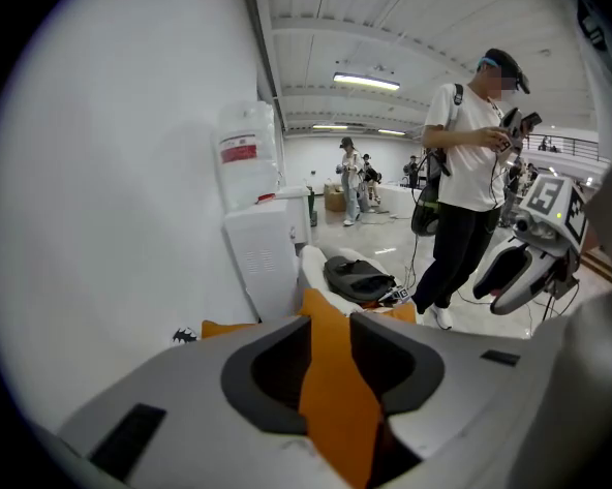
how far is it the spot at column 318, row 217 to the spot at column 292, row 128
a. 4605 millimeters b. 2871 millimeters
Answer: b.
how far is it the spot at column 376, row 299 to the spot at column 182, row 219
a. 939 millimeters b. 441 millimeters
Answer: a.
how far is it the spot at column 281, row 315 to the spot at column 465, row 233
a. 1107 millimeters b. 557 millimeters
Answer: a.
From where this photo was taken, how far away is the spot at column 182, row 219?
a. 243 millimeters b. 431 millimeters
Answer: b.
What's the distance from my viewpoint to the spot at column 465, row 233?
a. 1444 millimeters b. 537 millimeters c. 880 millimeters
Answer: b.
